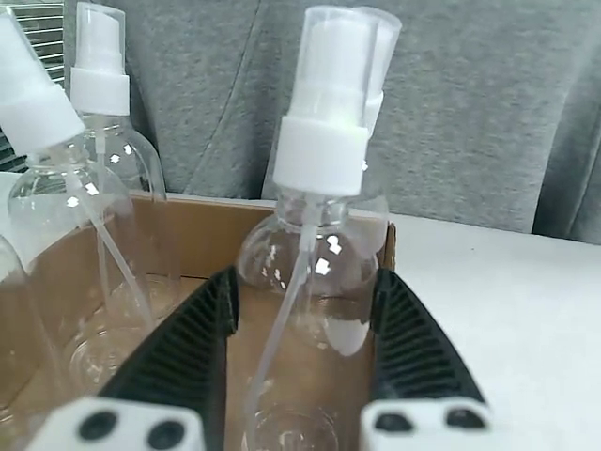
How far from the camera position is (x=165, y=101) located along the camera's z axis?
334mm

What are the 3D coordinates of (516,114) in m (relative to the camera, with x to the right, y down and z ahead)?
(0.129, -0.069, 0.264)

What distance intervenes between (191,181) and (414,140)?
19.0cm

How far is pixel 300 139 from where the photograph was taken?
108mm

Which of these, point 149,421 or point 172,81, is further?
point 172,81

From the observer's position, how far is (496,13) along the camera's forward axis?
0.775 feet

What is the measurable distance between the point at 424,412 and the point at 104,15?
17.7 cm

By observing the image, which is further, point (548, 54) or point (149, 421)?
point (548, 54)

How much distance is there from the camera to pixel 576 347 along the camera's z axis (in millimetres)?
209

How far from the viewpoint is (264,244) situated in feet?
0.419

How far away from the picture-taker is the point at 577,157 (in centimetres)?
29.7

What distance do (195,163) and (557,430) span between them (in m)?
0.300

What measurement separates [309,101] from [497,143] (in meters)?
0.212

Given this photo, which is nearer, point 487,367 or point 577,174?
point 487,367

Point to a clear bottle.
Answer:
(312, 246)

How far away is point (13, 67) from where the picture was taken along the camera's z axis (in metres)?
0.129

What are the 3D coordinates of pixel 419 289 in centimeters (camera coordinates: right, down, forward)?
(6.4, 3.7, 24.4)

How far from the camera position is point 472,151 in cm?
28.5
